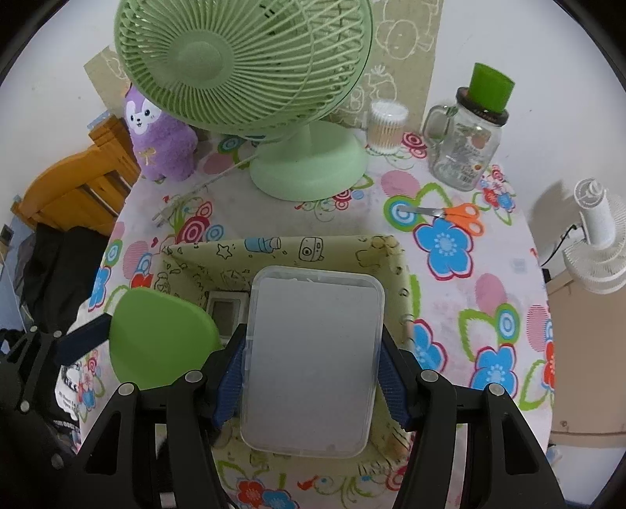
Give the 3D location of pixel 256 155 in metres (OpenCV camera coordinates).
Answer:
(-0.083, -0.172, 0.333)

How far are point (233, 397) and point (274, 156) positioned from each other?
1.049ft

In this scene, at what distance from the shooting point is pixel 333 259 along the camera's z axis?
0.176 metres

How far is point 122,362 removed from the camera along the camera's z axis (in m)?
0.112

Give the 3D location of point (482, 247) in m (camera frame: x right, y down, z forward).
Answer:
(0.227, -0.027, 0.259)

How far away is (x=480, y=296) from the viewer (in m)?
0.234

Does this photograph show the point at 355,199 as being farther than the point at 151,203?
No

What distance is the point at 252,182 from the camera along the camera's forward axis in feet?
1.091

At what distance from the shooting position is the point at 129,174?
0.397 meters

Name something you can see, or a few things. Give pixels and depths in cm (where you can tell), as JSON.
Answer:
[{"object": "open fabric storage bin", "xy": [273, 244], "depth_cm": 17.0}, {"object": "purple plush toy", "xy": [160, 136], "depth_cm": 27.8}, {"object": "green desk fan", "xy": [306, 164], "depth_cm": 30.7}, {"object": "flowered tablecloth", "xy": [449, 242], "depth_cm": 26.6}, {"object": "cotton swab tub", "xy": [386, 125], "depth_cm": 28.6}, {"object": "clear frosted plastic box", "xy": [313, 364]}]

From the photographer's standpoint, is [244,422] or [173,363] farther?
[173,363]

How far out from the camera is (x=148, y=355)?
0.110m

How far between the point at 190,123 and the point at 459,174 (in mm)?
333

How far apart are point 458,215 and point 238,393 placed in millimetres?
328

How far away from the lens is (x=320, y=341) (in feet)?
0.304

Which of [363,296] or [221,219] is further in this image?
[221,219]

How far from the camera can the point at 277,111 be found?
0.520ft

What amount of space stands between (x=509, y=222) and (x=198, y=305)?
1.418 feet
